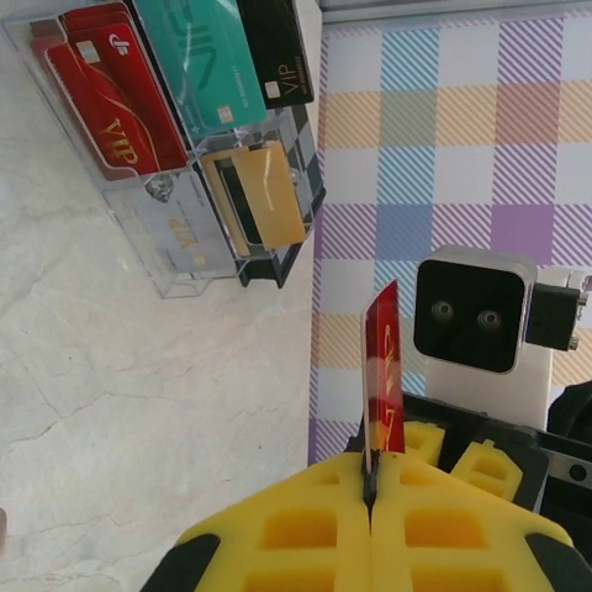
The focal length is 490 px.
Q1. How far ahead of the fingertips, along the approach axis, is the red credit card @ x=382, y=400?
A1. 0.009 m

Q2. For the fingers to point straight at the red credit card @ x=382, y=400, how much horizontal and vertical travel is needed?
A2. 0.002 m to the right; 0.012 m up

